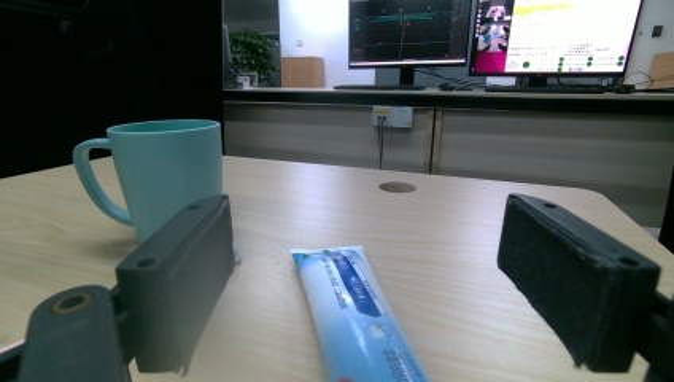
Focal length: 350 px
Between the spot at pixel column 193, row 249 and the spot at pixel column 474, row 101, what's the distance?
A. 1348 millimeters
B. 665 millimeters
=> A
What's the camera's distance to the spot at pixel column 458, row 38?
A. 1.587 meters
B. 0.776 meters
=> A
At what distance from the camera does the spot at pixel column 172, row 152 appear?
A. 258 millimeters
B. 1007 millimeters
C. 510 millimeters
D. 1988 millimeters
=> A
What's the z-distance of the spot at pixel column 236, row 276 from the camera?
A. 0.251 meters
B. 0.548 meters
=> A
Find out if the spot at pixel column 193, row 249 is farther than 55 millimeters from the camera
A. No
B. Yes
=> B
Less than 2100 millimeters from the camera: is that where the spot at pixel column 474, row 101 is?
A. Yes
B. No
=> A
